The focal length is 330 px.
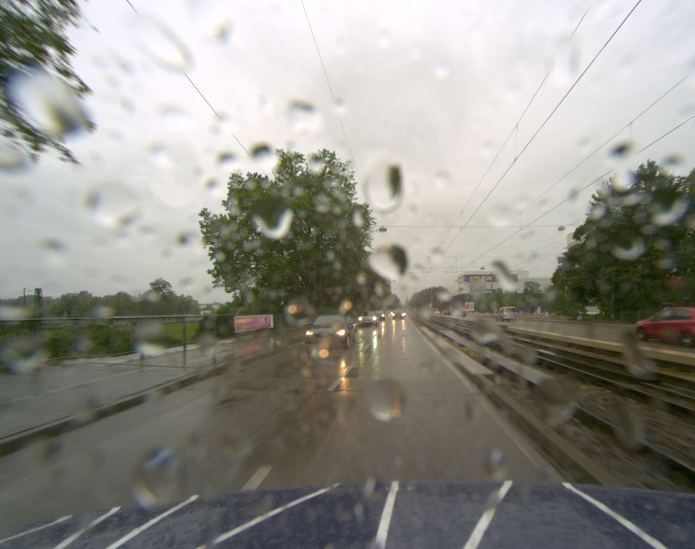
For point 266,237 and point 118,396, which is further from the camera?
point 266,237

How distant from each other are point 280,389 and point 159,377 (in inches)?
128

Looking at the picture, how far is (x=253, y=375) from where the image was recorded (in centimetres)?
873

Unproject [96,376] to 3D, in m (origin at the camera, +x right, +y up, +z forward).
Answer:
(-5.70, -2.43, 8.44)

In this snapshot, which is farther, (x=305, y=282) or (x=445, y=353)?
(x=305, y=282)

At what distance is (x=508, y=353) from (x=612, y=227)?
97.9ft

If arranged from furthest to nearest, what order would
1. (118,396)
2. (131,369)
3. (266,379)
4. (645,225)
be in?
1. (645,225)
2. (131,369)
3. (266,379)
4. (118,396)

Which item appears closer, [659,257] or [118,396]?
[118,396]

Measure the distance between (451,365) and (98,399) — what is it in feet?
24.0

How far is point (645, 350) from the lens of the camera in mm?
9345

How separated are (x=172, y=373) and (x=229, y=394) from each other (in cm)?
269

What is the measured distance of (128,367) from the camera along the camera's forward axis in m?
10.4

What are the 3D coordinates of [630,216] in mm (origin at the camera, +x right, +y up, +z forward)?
(28295, 5901, 30577)

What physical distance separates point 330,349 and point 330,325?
35.2 inches

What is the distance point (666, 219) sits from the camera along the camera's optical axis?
1097 inches

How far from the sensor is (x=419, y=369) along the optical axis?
26.6ft

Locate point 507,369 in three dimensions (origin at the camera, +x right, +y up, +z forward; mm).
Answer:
(4391, -2599, 8387)

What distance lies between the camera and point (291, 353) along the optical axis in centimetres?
1279

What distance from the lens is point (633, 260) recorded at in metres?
30.8

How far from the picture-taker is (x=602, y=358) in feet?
32.0

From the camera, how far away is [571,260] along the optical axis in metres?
35.9

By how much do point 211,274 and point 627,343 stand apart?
31.0m

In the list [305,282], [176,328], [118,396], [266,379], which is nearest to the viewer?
[118,396]
